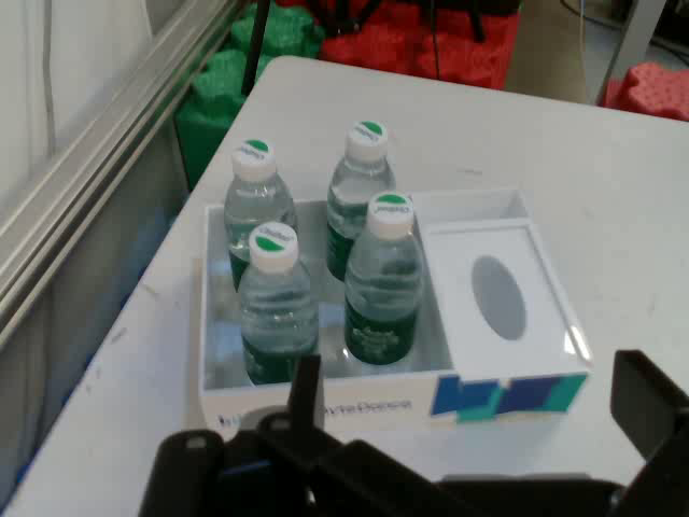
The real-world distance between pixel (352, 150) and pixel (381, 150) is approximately 0.9 in.
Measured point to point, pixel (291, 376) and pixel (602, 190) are 17.2 in apart.
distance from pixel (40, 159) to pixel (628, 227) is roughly 26.3 in
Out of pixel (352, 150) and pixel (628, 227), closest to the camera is pixel (352, 150).
